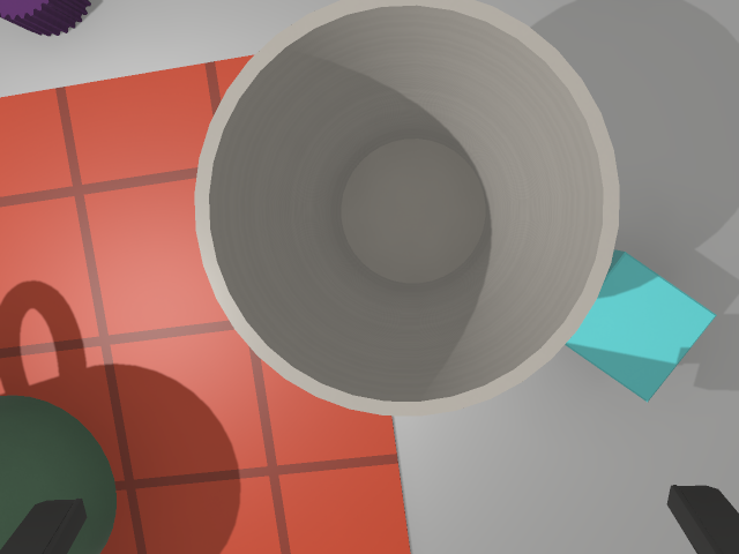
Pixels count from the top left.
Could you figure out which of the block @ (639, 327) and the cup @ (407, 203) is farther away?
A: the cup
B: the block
A: the cup

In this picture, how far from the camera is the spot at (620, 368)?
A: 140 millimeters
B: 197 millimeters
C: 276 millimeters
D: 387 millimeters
B: 197 millimeters

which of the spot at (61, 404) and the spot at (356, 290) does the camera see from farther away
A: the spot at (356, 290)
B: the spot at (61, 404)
B: the spot at (61, 404)

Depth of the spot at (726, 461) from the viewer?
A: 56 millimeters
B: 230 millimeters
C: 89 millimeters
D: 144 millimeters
B: 230 millimeters

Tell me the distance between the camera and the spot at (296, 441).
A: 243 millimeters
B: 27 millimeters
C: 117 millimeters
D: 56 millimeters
A: 243 millimeters

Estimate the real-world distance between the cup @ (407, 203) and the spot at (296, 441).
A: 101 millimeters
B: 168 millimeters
A: 101 millimeters

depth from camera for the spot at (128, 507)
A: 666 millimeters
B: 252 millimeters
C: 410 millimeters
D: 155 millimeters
B: 252 millimeters

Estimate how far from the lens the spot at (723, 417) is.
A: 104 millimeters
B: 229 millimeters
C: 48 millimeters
B: 229 millimeters

